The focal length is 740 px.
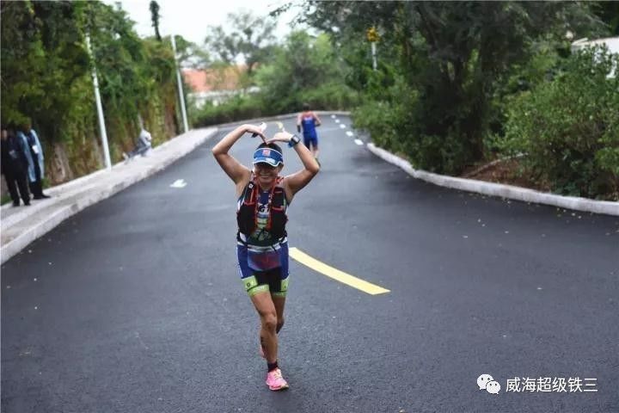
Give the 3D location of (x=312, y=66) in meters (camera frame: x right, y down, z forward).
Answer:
(0.27, -12.66, 67.19)

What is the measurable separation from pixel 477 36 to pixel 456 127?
1832mm

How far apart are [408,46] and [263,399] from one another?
11.8 m

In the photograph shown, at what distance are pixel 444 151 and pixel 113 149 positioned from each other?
54.4 ft

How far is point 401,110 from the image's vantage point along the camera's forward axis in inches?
635

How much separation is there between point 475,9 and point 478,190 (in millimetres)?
3231

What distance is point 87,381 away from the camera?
18.2ft

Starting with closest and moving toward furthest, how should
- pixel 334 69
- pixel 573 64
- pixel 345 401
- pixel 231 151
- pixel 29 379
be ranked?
pixel 345 401 < pixel 29 379 < pixel 573 64 < pixel 231 151 < pixel 334 69

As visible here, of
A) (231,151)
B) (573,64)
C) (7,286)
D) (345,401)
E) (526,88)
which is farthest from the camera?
(231,151)

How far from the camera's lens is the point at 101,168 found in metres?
26.0

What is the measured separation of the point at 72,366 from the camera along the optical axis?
5.93 m

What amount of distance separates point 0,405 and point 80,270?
4.48m

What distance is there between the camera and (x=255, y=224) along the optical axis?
4895mm

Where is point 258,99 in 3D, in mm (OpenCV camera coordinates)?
(-4756, -9951, 68938)

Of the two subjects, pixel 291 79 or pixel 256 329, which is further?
pixel 291 79

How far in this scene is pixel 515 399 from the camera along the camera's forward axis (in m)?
4.48

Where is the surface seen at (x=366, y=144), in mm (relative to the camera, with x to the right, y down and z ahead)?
(2047, -2231, 26547)

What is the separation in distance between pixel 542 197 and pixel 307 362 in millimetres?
6799

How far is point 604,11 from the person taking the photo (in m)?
20.3

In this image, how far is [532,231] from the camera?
9375 millimetres

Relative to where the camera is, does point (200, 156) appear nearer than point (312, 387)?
No

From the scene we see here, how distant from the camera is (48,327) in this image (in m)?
7.12
